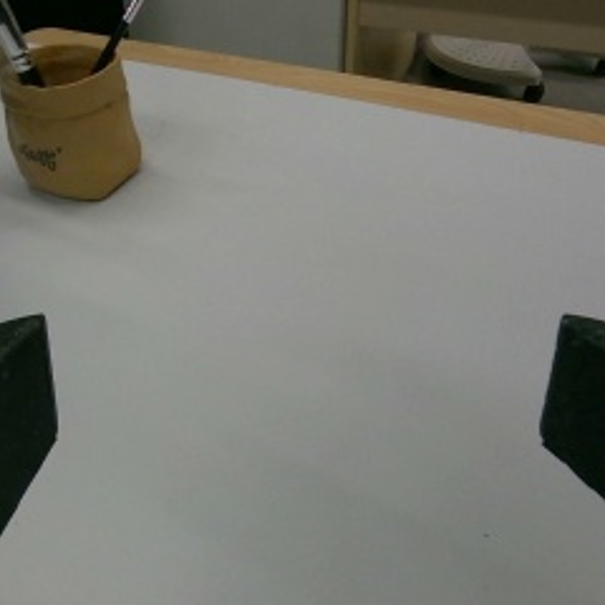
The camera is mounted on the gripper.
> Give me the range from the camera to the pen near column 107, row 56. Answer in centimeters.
33.4 cm.
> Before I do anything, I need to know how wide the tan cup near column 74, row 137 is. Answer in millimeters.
79 mm
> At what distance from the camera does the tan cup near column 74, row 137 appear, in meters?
0.326 m from the camera.
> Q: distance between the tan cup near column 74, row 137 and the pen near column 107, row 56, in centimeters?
I get 5.5 cm.
